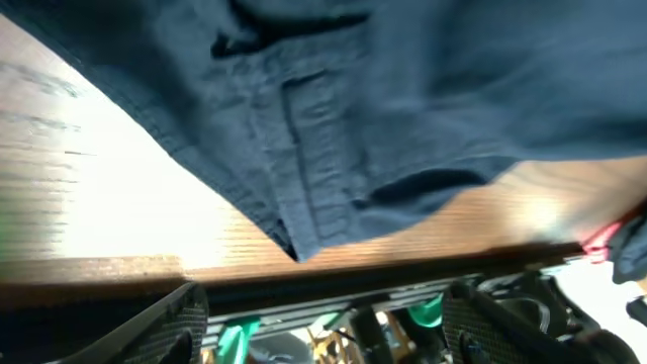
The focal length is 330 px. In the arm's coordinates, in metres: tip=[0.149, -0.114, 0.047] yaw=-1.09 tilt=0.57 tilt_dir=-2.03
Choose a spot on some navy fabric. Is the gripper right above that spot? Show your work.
Navy fabric: pixel (342, 109)
Where the gripper would land: (272, 159)
Error right in the picture ~ 0.028 m
Error up in the picture ~ 0.016 m
Picture right, in the arm's axes = (cos(yaw), sin(yaw)) = (cos(-1.09), sin(-1.09)) = (0.462, -0.887)
Picture up, in the arm's axes = (-sin(yaw), cos(yaw)) = (0.887, 0.462)
Move = error right * picture right + error up * picture up = 0.028 * (0.462, -0.887) + 0.016 * (0.887, 0.462) = (0.027, -0.017) m
Goal = tip + move = (0.149, -0.114) + (0.027, -0.017) = (0.176, -0.131) m
Length of the move = sqrt(0.027**2 + (-0.017)**2) = 0.032 m
Lined up (within 0.02 m)? 0.032 >= 0.02, so no
